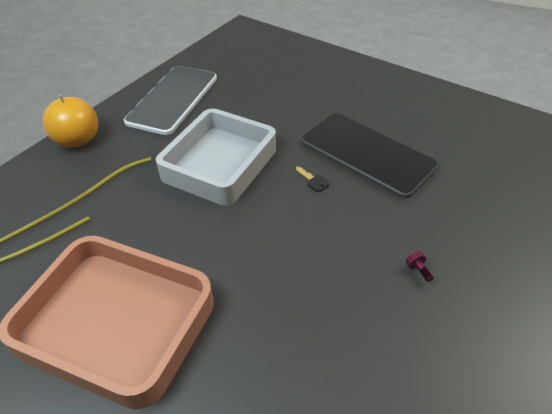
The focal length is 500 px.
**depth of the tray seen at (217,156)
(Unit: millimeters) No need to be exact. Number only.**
607

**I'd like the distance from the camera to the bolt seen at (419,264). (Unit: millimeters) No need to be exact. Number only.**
477

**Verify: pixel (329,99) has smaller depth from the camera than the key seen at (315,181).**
no

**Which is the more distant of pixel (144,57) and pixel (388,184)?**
pixel (144,57)

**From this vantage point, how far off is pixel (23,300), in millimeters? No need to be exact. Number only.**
444

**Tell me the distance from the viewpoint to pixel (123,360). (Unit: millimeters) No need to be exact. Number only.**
427

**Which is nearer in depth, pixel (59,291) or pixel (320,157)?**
pixel (59,291)

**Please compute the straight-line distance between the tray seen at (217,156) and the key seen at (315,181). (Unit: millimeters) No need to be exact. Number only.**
125

